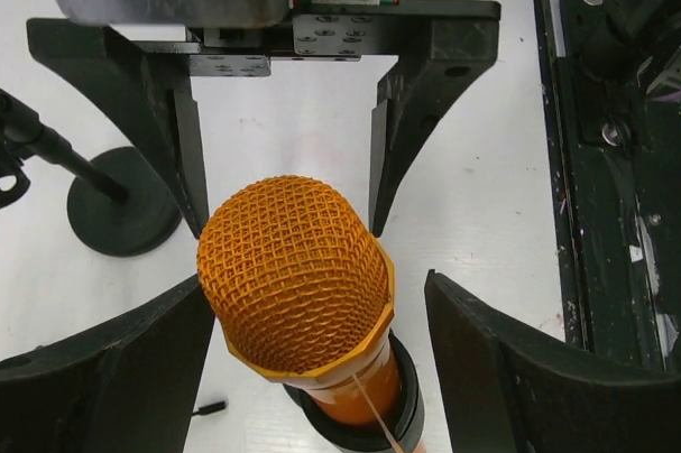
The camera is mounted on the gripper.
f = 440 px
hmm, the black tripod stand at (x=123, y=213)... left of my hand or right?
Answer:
Left
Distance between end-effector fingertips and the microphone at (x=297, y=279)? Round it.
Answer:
2 inches
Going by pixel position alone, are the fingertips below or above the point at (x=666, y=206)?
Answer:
Below
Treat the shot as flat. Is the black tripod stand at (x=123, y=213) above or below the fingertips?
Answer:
Above
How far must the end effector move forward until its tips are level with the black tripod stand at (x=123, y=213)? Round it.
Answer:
8 inches
